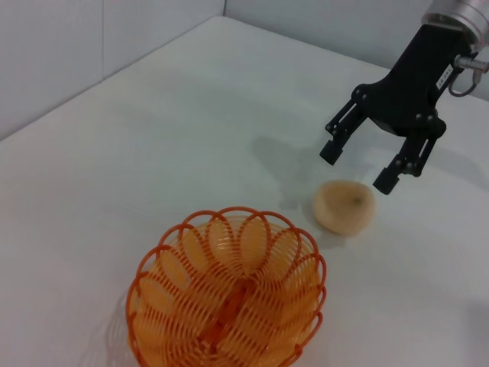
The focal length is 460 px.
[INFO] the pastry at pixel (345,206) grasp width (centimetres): 7
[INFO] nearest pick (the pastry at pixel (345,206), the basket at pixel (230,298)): basket
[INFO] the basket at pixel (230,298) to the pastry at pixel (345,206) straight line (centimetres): 18
